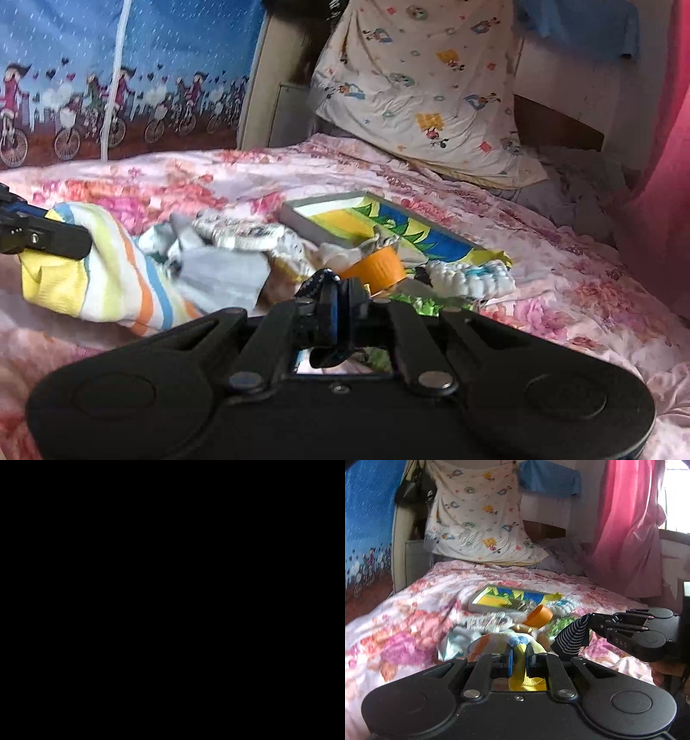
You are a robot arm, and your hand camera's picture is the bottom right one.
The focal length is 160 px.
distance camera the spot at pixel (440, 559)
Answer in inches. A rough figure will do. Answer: Around 47 inches
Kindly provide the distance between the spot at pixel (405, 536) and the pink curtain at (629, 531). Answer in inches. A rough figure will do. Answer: Around 83 inches
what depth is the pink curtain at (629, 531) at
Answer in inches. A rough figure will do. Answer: Around 38 inches
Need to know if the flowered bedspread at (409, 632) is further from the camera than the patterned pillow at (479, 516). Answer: No
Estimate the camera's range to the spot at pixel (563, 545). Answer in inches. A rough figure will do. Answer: Around 67 inches
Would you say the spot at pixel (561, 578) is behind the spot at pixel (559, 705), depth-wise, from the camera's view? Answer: Yes
